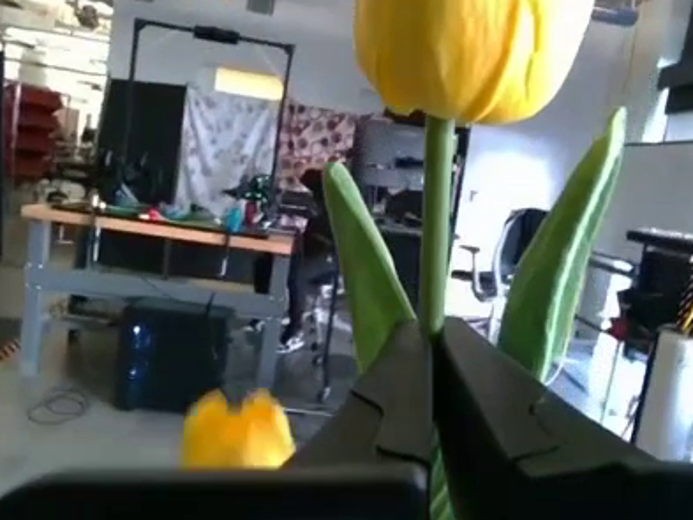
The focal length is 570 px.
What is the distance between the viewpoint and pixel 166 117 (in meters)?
3.905

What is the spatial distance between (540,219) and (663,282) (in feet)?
8.439

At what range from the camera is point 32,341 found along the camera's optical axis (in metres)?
2.839

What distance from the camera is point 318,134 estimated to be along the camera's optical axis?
13.838ft

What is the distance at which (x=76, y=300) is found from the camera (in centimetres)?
301.3

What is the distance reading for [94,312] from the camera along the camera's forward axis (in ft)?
9.944

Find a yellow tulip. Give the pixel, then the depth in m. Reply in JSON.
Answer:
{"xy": [475, 16], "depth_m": 0.088}

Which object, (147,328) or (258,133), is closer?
(147,328)

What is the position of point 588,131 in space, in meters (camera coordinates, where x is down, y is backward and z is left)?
(-1.025, -4.454, -1.923)

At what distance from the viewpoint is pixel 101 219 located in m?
2.635

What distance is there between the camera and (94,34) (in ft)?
14.510

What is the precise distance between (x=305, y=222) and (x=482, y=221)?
1.917 m

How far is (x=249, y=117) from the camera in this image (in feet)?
13.236

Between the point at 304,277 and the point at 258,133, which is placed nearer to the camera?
the point at 304,277

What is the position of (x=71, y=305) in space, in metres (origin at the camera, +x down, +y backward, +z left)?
(0.237, -3.016, 1.431)

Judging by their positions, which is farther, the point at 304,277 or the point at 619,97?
the point at 619,97

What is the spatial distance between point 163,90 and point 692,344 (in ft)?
11.472

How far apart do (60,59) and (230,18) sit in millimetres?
1352
